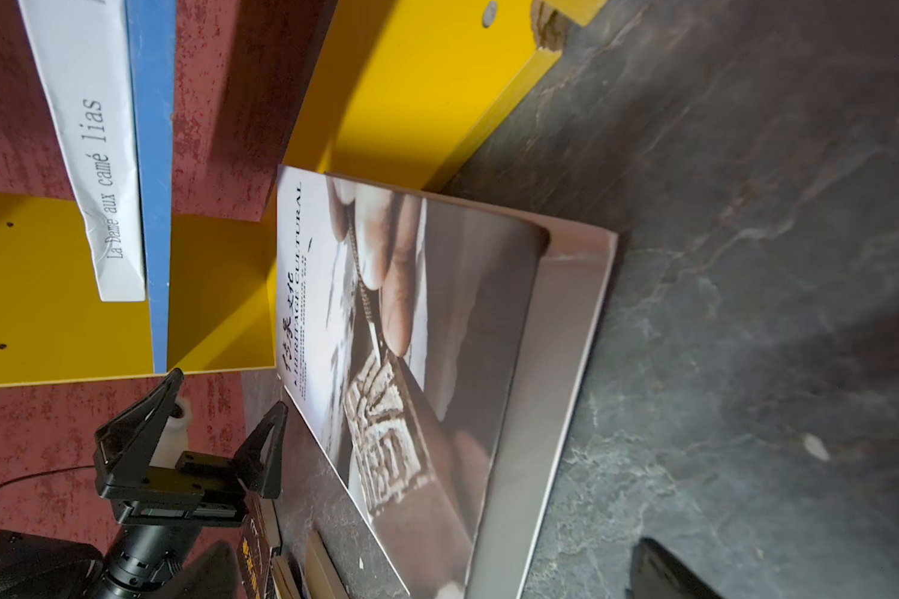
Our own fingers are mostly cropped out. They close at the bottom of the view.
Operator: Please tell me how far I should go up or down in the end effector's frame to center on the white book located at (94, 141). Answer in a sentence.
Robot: For the arm to point straight at the white book located at (94, 141), its up/down shift in the end effector's frame is 8.2 cm up.
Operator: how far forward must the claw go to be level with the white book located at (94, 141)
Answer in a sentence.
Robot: Ignoring sideways offset, the white book located at (94, 141) is ahead of the fingertips along the gripper's pointing direction by 11.3 cm.
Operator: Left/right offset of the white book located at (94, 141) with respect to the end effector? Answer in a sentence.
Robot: The lateral shift required before the jaws line up with the white book located at (94, 141) is 13.4 cm left.
